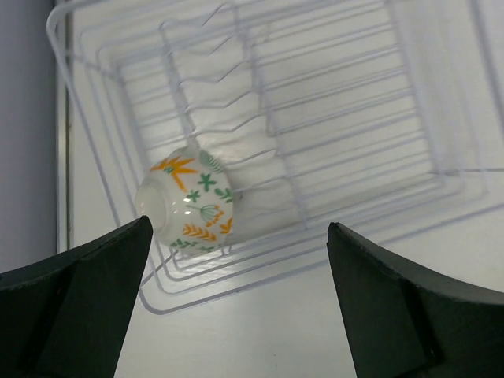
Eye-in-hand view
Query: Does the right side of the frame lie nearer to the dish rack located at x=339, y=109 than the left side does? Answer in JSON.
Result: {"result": "yes"}
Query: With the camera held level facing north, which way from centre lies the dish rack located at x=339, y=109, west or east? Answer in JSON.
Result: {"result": "east"}
